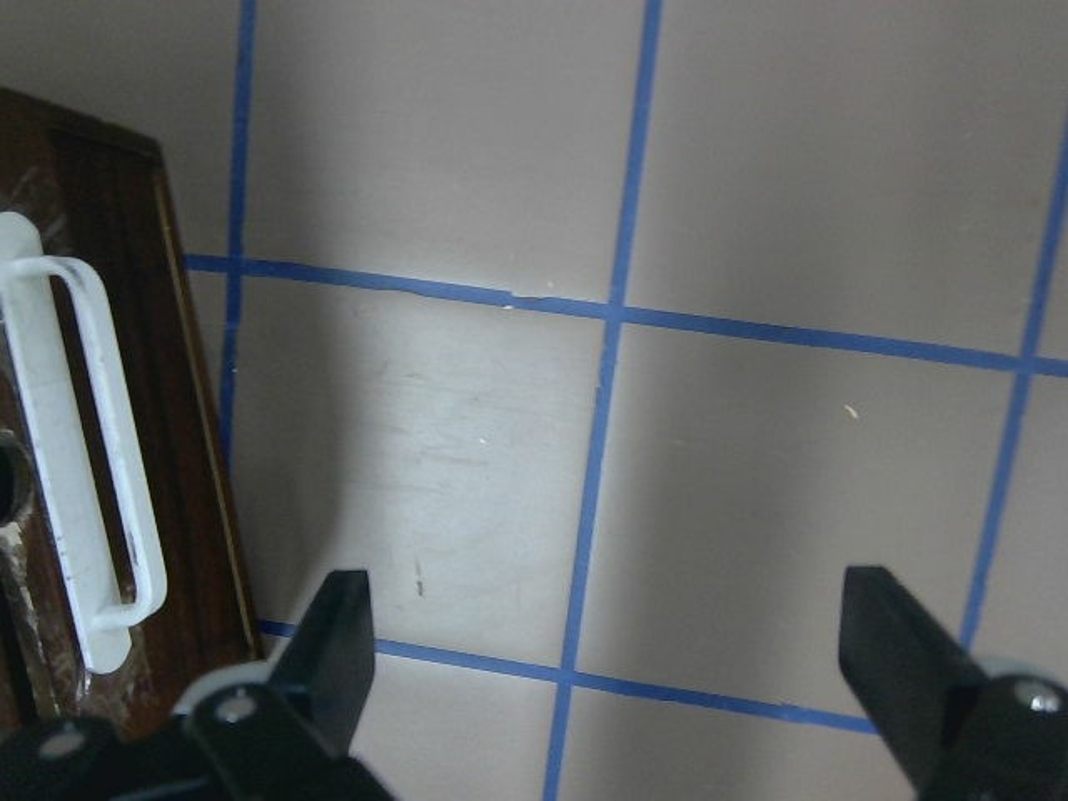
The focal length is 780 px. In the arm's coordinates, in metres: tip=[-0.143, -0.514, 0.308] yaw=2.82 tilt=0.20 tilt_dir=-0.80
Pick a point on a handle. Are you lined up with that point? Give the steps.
Handle: pixel (35, 341)
Where the gripper would land: (672, 401)
Error right in the image ≈ -0.252 m
Error up in the image ≈ 0.047 m
Image right, in the arm's axes = (cos(yaw), sin(yaw)) = (cos(2.82), sin(2.82)) = (-0.949, 0.316)
Image up, in the arm's axes = (-sin(yaw), cos(yaw)) = (-0.316, -0.949)
Move = error right × image right + error up × image up = -0.252 × (-0.949, 0.316) + 0.047 × (-0.316, -0.949) = (0.224, -0.124) m
Target = tip + move = (-0.143, -0.514) + (0.224, -0.124) = (0.081, -0.638) m
Distance to move = √(0.224² + (-0.124)²) = 0.256 m
Lined up (within 0.02 m)? 0.256 ≥ 0.02, so no
